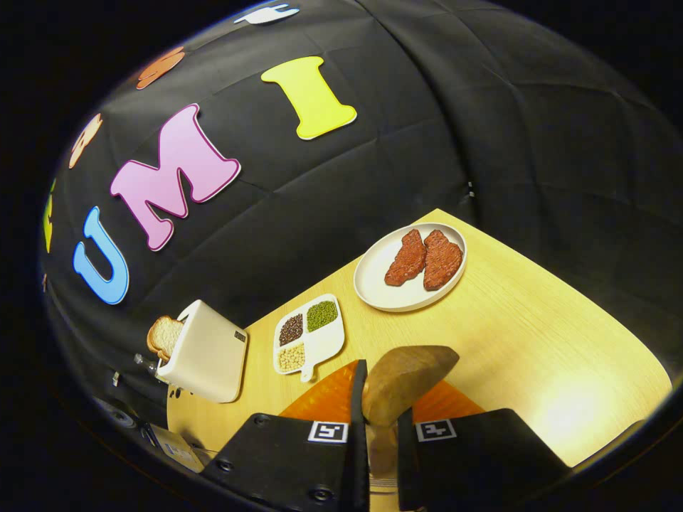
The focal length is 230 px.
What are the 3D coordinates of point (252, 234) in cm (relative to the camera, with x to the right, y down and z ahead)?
(-23.6, -6.5, 56.9)

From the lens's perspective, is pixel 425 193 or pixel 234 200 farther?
pixel 425 193

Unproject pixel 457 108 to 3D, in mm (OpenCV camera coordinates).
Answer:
(336, -536, 499)

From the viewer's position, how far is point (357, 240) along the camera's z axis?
654 mm

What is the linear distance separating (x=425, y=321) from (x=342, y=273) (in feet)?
0.841

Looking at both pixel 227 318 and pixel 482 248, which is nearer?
pixel 482 248

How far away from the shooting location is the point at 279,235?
0.589 meters

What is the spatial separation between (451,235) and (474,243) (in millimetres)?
48

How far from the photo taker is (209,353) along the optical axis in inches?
14.40

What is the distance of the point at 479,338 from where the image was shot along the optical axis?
0.735 feet

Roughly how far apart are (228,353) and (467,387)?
456mm

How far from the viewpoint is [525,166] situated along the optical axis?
451 millimetres

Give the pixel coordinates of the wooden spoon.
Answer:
[405, 380]

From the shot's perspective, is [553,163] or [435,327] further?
[553,163]

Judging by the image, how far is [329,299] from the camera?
0.438 metres

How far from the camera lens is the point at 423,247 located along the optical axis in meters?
0.420

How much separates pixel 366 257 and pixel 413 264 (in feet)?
0.348

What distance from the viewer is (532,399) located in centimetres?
12.1
